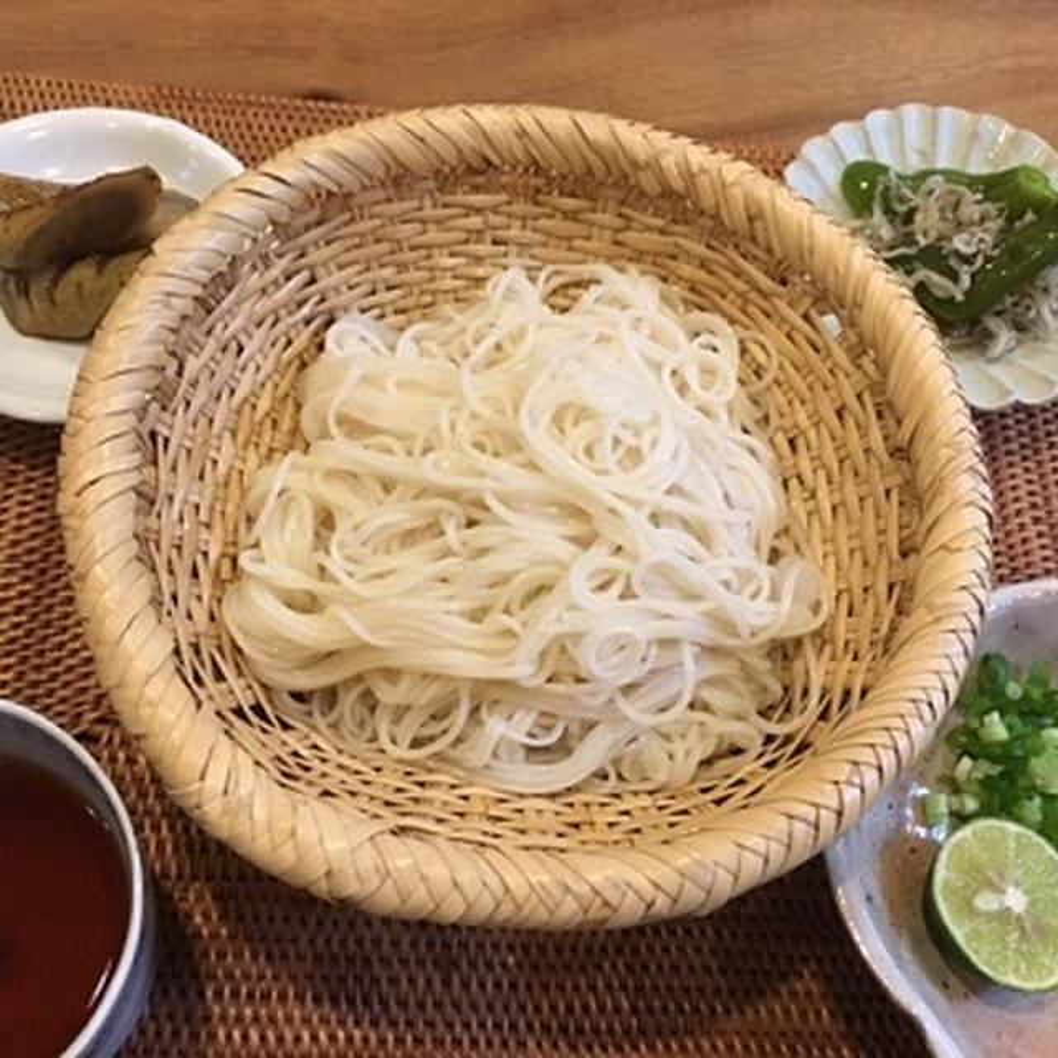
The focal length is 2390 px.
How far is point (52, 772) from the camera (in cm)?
57.0
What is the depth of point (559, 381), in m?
0.644
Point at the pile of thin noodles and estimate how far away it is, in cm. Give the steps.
Location: (531, 544)
Opposite edges: (248, 529), (819, 569)
Size in the image = √((819 − 248)² + (569 − 529)²) = 572 px
Actual size ≈ 15.1 cm
Depth = focal length × actual size ÷ size in the image = 2390 × 15.1 ÷ 572 = 63.1 cm
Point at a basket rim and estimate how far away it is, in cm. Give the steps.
Location: (435, 858)
Opposite edges: (71, 415), (951, 700)
Size in the image = √((951 − 71)² + (700 − 415)²) = 925 px
Actual size ≈ 22.0 cm
Depth = focal length × actual size ÷ size in the image = 2390 × 22.0 ÷ 925 = 56.8 cm
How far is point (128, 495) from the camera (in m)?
0.586
